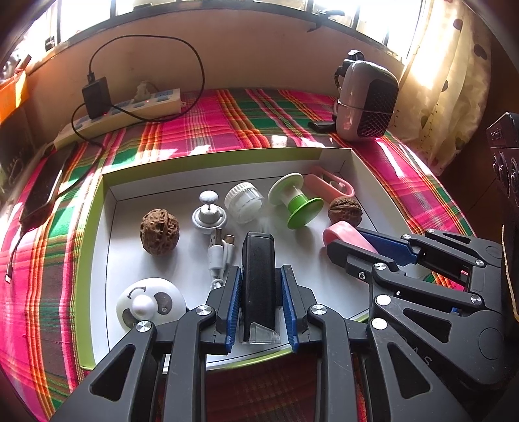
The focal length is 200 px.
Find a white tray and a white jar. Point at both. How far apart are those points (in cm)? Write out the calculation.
White tray: at (101, 234), depth ≈ 11.8 cm
White jar: at (244, 201), depth ≈ 14.0 cm
Difference across the image ≈ 11.3 cm
Depth difference = 14.0 − 11.8 = 2.2 cm
Distance = √(difference across the image² + depth difference²) = √(11.3² + 2.2²) = 11.5 cm
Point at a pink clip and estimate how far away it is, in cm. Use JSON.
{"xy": [330, 184], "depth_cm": 17.7}
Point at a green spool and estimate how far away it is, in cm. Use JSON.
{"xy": [296, 200], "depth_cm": 14.4}
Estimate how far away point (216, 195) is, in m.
0.131
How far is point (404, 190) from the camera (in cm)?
22.2
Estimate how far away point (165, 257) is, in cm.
13.1
